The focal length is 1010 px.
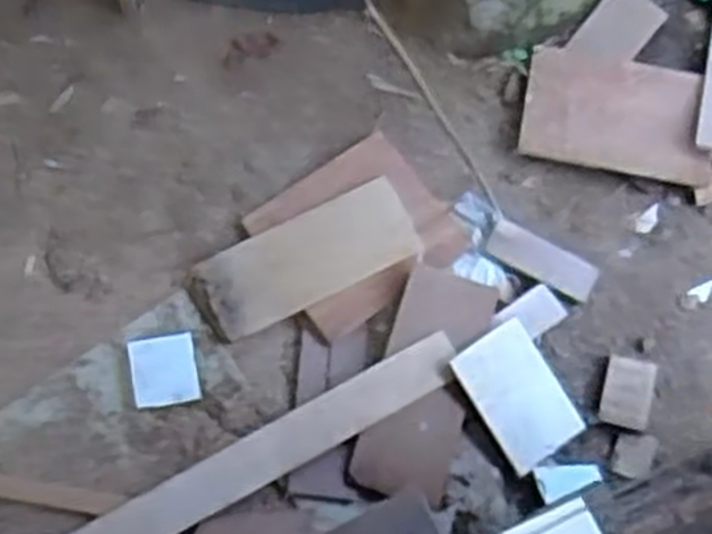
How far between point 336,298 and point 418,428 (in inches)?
8.27

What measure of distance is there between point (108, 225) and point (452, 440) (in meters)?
0.57

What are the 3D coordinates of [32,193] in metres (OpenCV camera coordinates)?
(-0.472, -0.107, 1.449)

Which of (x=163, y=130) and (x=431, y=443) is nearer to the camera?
(x=431, y=443)

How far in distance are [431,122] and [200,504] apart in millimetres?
636

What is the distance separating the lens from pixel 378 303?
4.575 feet

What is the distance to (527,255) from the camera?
1.43 m

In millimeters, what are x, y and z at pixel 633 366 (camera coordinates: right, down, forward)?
(381, 137, 1419)

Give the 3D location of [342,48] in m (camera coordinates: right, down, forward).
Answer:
(-0.021, -0.326, 1.506)

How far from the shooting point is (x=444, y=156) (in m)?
1.48

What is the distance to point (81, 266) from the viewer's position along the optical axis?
142.1cm

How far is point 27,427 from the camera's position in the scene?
134.1 cm

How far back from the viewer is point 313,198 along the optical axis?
1430 mm

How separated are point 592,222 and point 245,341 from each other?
52.4 cm

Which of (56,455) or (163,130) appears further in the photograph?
(163,130)

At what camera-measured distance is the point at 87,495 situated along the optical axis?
1.31 metres

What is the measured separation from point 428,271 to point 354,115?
0.865ft

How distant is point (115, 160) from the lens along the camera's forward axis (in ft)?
4.75

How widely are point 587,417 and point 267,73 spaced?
0.67 m

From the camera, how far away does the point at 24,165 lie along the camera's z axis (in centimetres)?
145.8
